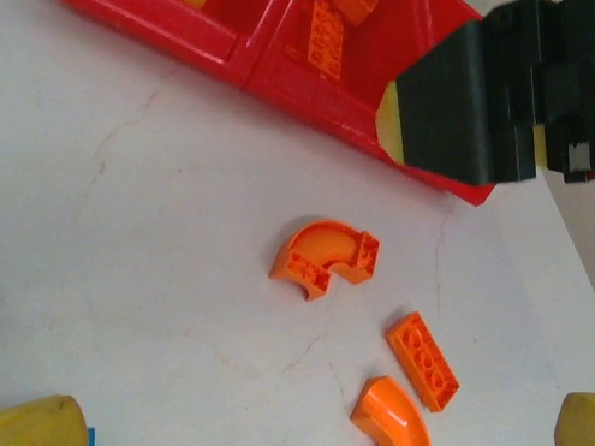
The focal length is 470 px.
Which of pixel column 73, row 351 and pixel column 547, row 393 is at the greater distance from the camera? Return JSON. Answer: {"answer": "pixel column 547, row 393"}
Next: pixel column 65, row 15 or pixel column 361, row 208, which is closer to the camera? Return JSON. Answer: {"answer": "pixel column 65, row 15"}
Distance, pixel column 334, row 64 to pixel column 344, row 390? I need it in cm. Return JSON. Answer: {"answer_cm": 24.1}
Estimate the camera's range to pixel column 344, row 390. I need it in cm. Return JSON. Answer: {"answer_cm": 28.8}
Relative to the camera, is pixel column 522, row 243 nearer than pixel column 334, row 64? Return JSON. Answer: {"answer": false}
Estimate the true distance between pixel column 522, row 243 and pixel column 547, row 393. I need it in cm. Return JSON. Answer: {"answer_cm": 15.7}
